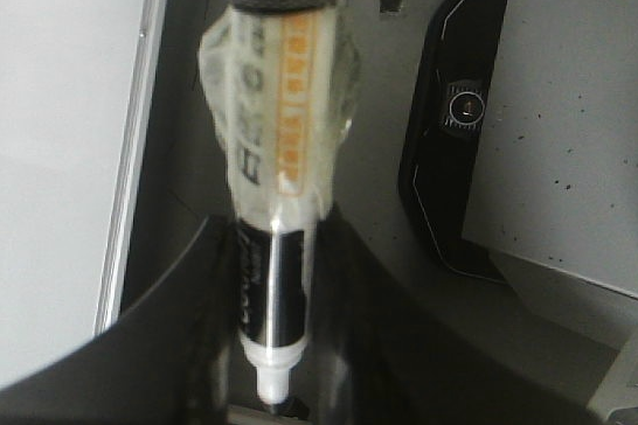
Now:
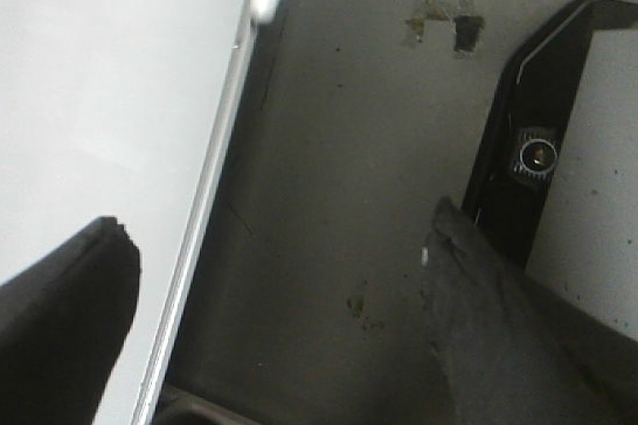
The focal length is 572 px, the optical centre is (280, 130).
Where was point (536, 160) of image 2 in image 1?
[465, 112]
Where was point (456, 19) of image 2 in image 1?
out of view
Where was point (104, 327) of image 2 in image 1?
on the gripper
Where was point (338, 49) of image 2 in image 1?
hidden
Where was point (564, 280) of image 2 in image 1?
[500, 225]
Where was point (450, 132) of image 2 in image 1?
[383, 93]
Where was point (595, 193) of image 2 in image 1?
[522, 138]
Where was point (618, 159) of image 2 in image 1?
[541, 103]
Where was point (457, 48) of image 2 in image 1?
[383, 9]
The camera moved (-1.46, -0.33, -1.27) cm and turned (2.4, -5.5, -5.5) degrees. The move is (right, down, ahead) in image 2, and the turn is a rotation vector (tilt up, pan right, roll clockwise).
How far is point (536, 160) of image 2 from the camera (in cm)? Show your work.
In image 1: (465, 112)
Lens distortion: small
Without the rotation = (465, 112) rotated by (-2.4, 5.5, 5.5) degrees = (528, 157)
Parallax in x = 528 − 536 = -8 px, too small to triangulate
Estimated depth ≈ 82.2 cm
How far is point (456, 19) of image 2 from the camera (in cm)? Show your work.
In image 1: out of view, so can't triangulate
Estimated depth ≈ 101.6 cm
